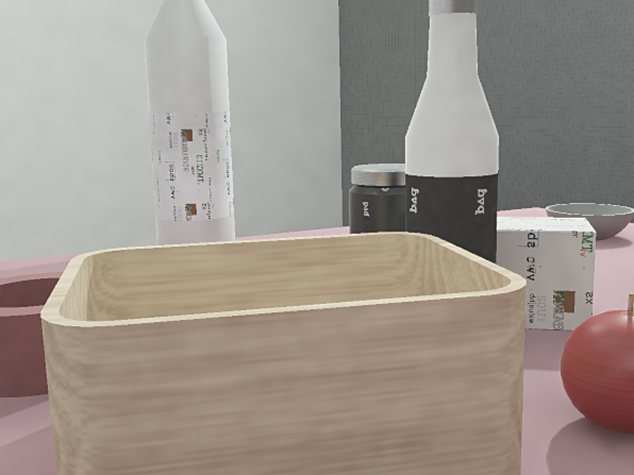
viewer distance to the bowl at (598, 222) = 32.3 inches
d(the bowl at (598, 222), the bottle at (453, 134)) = 17.2 inches
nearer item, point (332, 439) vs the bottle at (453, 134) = point (332, 439)
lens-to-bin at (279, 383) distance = 10.9 inches
